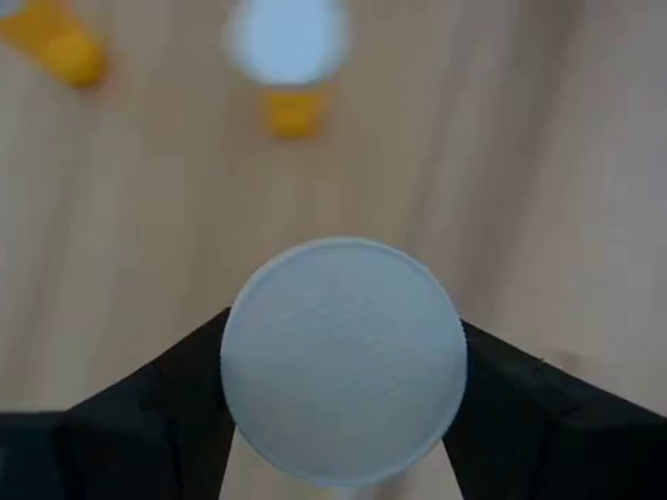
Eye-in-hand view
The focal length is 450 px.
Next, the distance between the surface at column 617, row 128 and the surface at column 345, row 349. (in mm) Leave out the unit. 180
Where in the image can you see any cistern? not in frame
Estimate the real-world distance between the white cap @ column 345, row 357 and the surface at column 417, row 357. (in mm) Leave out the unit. 12
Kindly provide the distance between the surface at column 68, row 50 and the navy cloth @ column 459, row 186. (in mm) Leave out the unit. not in this picture
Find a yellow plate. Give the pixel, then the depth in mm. not in frame
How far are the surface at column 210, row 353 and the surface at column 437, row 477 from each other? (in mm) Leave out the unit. 151
